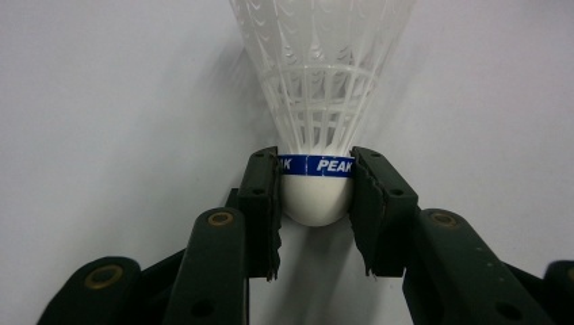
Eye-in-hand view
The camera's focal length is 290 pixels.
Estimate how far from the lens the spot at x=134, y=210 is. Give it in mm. Estimated at 109 millimetres.
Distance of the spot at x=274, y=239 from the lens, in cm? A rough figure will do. It's roughly 8 centimetres from the lens.
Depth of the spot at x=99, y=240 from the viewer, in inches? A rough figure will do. It's roughly 4 inches from the lens.
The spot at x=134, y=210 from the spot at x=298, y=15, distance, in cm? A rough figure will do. 9 centimetres or so.
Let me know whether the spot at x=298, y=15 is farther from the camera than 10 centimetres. no
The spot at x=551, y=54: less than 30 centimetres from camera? yes
